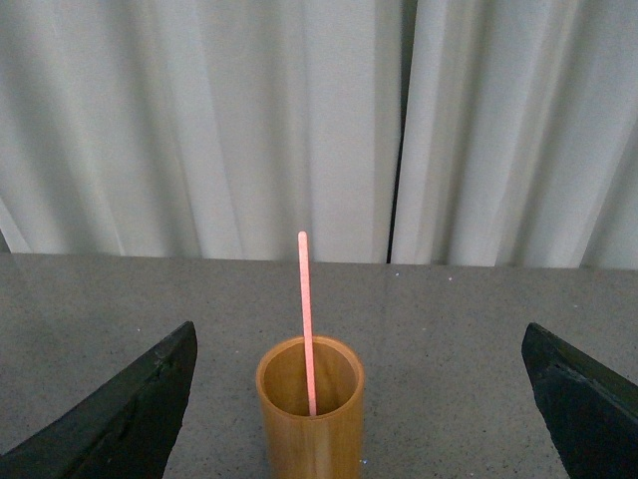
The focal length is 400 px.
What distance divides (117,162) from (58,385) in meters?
0.319

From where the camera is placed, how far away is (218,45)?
1.603ft

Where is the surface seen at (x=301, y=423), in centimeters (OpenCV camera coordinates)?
(-1.2, 11.6, 25.7)

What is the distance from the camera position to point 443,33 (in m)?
0.468

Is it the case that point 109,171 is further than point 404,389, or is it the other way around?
point 109,171

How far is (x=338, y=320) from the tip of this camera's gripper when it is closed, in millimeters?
436

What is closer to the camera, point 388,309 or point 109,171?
point 388,309

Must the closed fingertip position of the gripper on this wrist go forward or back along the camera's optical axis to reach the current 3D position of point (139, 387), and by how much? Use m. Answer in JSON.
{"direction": "back", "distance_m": 0.026}

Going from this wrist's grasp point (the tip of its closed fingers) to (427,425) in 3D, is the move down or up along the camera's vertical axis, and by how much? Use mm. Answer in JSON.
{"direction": "down", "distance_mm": 157}

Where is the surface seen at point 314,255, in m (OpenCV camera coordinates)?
(-0.009, 0.019, 0.664)

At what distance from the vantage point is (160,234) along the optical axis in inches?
26.20

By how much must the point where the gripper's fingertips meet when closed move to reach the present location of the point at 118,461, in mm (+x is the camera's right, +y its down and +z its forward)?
(-43, 15, -32)

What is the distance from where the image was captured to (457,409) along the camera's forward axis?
1.339 ft

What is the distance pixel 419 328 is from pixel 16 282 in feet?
2.010

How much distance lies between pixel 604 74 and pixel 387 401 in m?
0.494

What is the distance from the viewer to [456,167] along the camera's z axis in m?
0.603

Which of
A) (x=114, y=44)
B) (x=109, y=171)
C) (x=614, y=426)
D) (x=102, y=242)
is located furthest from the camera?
(x=102, y=242)

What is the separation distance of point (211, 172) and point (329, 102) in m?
0.199

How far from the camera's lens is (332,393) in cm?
33.9

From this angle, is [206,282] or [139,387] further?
[206,282]

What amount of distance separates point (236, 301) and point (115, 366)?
17.1 centimetres

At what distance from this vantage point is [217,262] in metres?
0.655

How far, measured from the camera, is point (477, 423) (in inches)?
15.53

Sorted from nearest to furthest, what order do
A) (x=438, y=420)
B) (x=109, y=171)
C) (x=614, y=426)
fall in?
(x=614, y=426) < (x=438, y=420) < (x=109, y=171)

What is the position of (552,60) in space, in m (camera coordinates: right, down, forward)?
(0.294, -0.233, 0.496)

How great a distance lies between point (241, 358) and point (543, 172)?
1.697 ft

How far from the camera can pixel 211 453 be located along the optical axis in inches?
14.60
